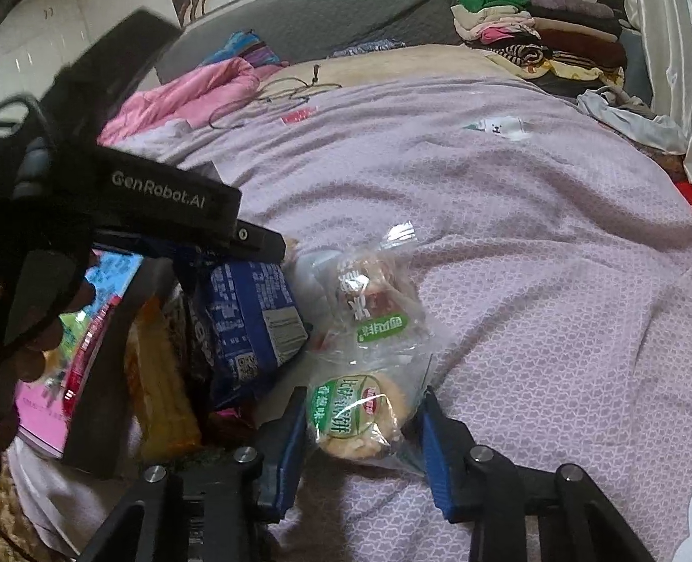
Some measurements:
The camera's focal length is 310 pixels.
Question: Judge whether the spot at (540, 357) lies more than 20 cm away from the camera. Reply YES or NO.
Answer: NO

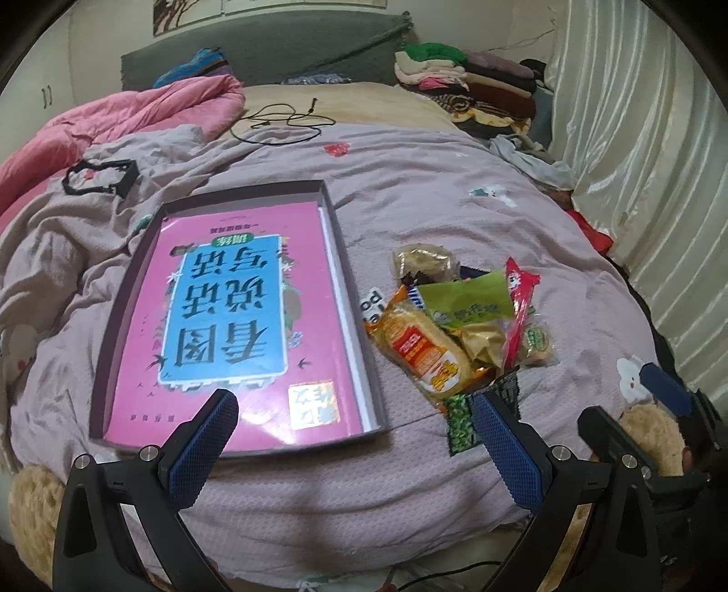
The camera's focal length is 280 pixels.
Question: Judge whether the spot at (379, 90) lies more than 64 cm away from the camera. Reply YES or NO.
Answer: YES

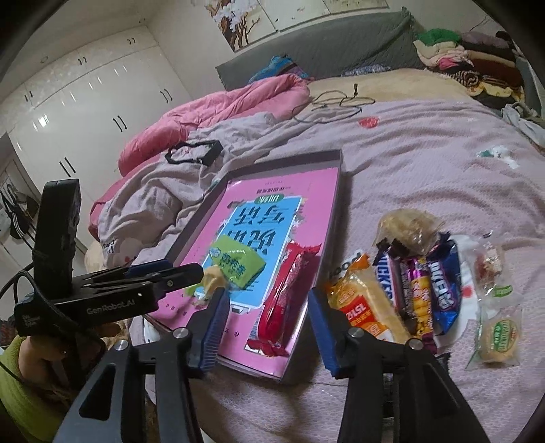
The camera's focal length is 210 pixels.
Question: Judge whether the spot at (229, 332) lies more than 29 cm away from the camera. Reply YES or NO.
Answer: NO

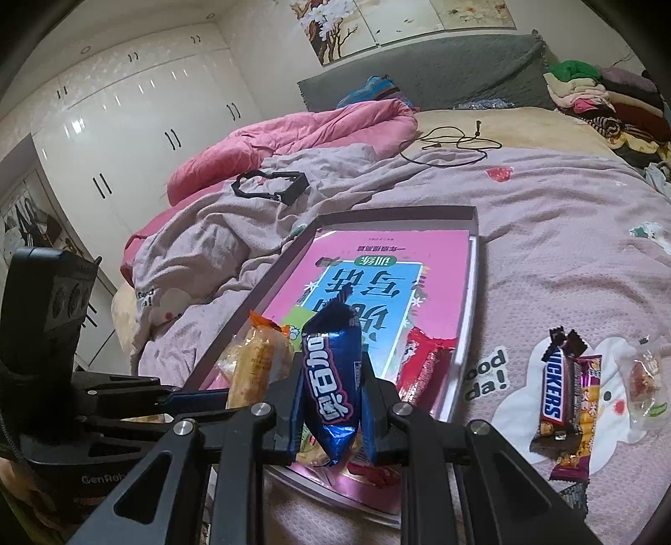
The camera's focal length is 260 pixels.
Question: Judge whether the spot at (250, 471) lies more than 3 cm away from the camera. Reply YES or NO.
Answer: YES

